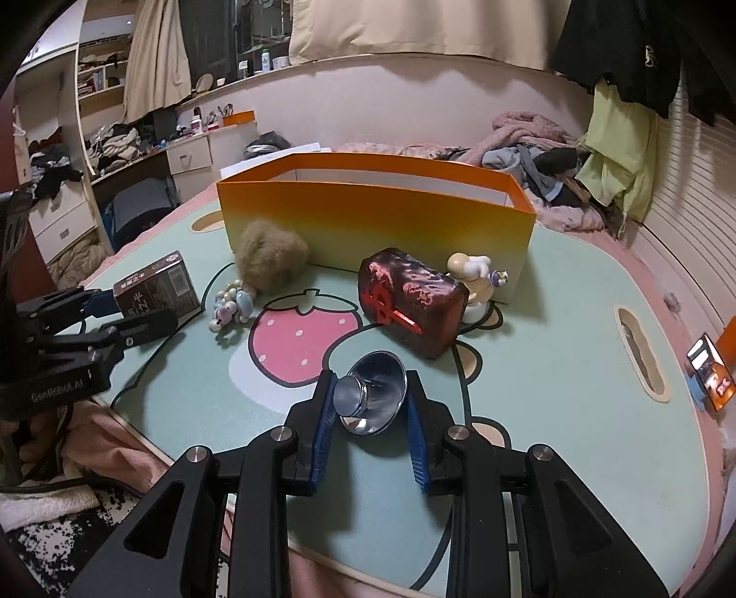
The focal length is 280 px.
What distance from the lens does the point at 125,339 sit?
0.395 ft

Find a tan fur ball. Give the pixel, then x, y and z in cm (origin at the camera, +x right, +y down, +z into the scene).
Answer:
(269, 253), at (-5.6, -3.2, 15.8)

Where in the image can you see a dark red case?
(414, 301)

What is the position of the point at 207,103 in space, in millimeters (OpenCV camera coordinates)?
(-1089, -1408, 1337)

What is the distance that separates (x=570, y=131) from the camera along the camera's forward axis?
0.833m

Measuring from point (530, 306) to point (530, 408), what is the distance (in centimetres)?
8.3

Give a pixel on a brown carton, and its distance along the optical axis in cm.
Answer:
[154,288], 14.7 cm

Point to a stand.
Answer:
[709, 377]

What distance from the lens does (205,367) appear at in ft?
0.442

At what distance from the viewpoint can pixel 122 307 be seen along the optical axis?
0.133 meters

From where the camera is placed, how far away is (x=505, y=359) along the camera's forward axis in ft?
0.448

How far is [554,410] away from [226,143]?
1608 millimetres

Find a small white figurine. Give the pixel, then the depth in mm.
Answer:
[476, 285], 142 mm

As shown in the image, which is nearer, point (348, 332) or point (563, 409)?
point (563, 409)

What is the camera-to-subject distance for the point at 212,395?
0.121 metres

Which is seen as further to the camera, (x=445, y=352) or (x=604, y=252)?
(x=604, y=252)

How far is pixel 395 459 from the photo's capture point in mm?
99

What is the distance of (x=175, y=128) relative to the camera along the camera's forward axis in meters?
1.373

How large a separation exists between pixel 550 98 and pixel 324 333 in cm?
142.6

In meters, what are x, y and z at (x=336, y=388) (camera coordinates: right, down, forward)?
(-0.011, 0.032, 0.107)

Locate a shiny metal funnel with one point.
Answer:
(373,398)

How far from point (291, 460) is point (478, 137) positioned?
1.392 m

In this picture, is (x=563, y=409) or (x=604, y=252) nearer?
(x=563, y=409)
